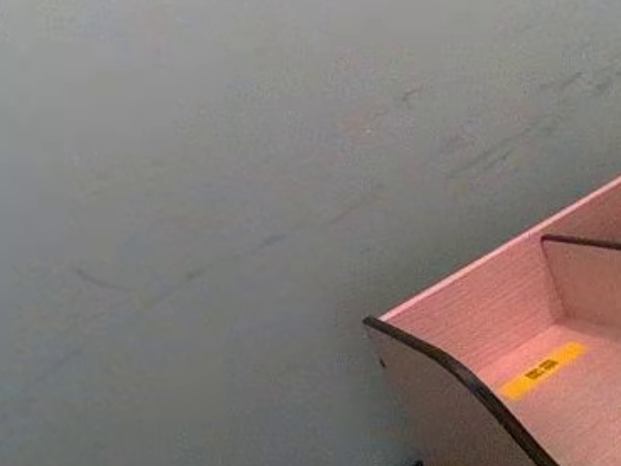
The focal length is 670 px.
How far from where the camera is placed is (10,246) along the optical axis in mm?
349

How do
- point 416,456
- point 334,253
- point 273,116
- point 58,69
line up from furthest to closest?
point 416,456
point 334,253
point 273,116
point 58,69

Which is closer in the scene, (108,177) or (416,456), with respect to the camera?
(108,177)

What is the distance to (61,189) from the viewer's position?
35.0 cm

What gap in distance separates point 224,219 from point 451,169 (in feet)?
0.482

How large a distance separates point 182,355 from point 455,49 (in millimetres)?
246

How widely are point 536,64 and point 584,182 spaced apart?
0.091 m

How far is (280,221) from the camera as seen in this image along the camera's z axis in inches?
15.39

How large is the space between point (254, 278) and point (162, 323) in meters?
0.059

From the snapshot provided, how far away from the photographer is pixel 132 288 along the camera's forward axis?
37.4 cm

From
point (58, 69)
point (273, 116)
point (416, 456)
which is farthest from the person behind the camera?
point (416, 456)

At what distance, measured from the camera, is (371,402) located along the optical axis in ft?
1.433

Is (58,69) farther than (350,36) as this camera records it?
No

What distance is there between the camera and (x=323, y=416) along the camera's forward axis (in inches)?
16.89

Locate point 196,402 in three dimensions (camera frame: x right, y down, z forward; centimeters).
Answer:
(-6.8, 10.2, 40.1)

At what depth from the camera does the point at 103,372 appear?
380 mm

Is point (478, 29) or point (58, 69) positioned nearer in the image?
point (58, 69)

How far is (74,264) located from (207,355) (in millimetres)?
93

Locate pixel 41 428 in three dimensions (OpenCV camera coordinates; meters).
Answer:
(-0.150, 0.109, 0.376)

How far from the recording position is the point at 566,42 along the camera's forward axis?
42.2 centimetres

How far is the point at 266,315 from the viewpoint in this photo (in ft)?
1.318

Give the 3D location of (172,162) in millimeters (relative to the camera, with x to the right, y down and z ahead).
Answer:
(-75, -39, 365)

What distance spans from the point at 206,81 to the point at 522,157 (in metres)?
0.211
